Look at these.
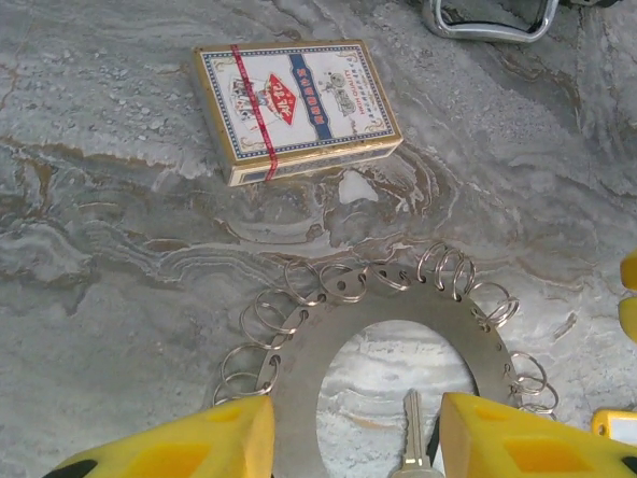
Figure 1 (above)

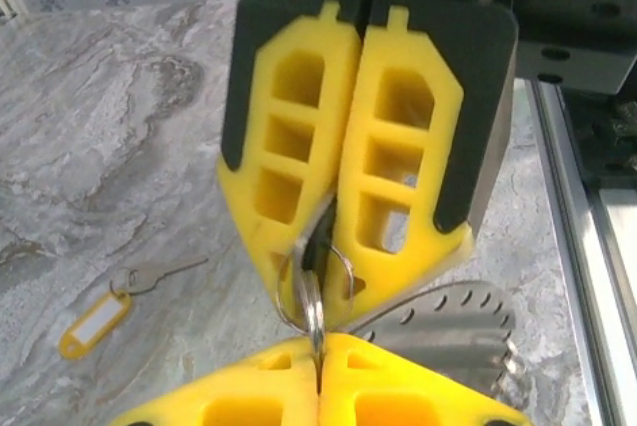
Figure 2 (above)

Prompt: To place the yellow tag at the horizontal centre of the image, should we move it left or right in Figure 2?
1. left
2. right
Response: 2. right

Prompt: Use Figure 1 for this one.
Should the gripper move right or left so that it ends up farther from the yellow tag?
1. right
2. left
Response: 2. left

